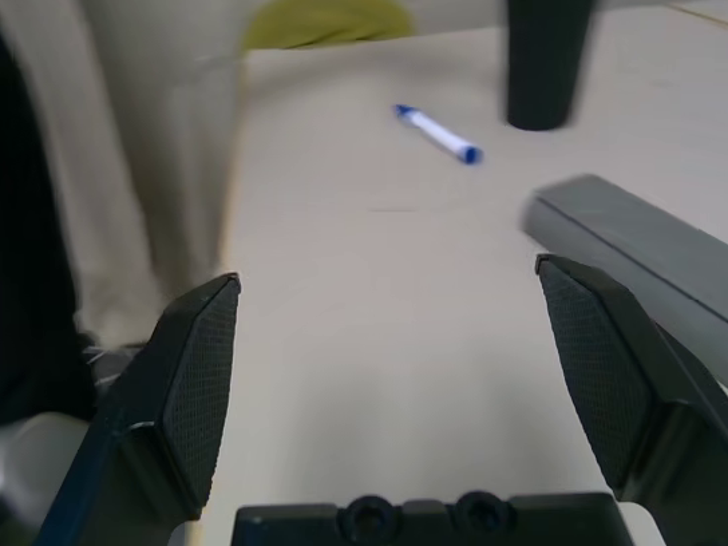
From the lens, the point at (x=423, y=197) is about 37.8 centimetres away.
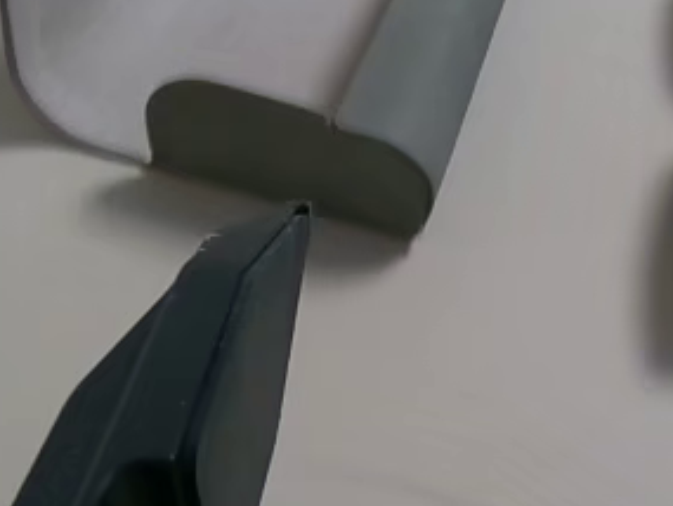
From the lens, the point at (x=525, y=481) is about 17.3 centimetres away.
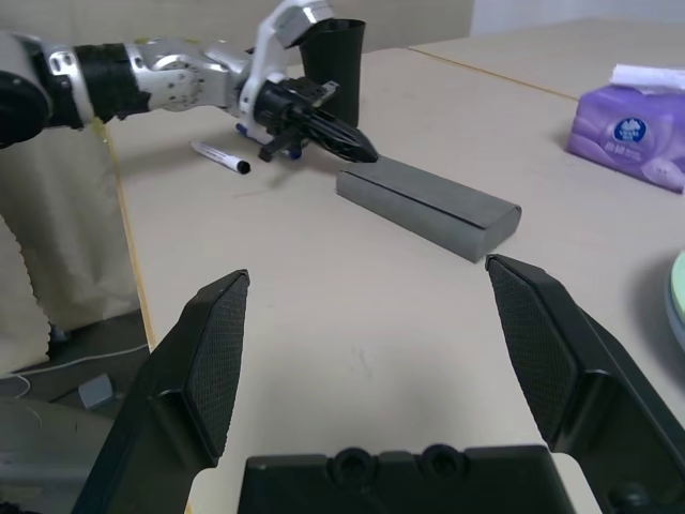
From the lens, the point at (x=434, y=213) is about 33.1 centimetres away.
